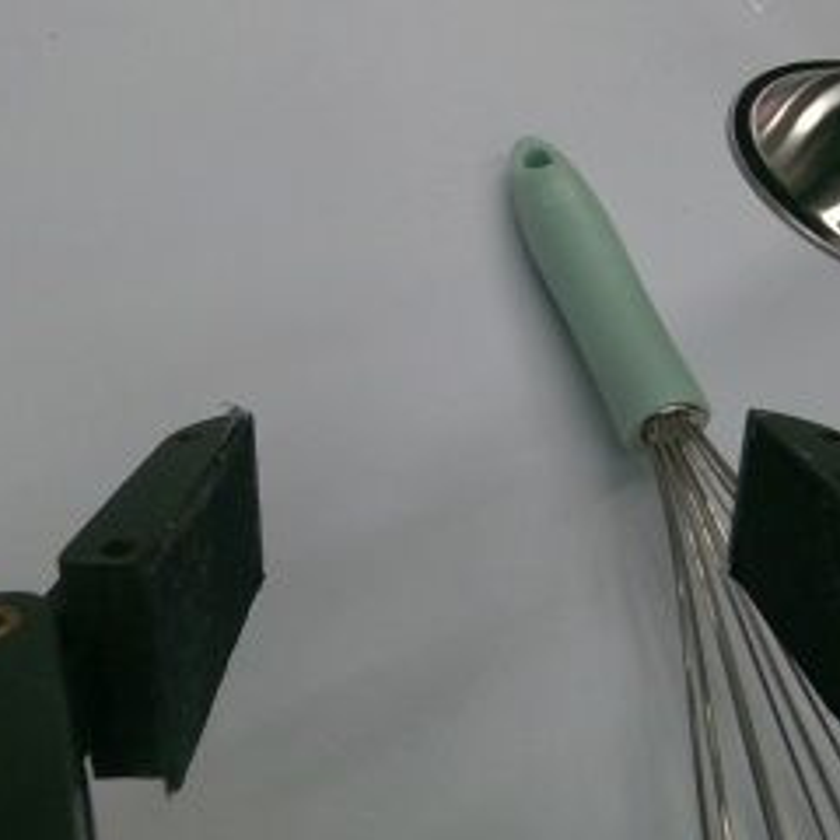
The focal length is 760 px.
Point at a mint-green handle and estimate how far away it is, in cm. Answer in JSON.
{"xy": [600, 299], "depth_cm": 20.1}
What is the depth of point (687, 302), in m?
0.238
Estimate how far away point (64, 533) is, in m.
0.172
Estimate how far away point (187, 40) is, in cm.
29.3
